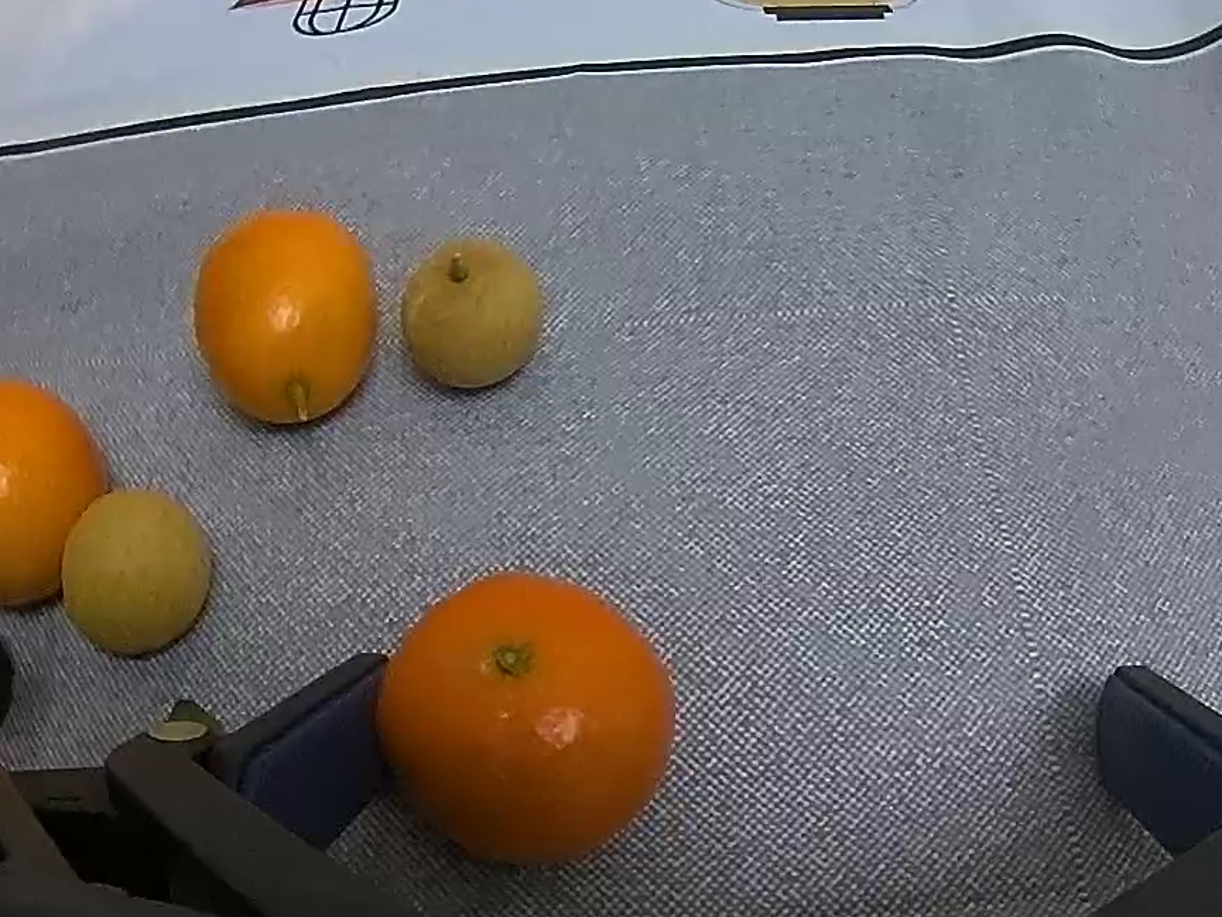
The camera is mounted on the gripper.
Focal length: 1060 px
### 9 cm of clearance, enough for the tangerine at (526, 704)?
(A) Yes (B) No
(A) Yes

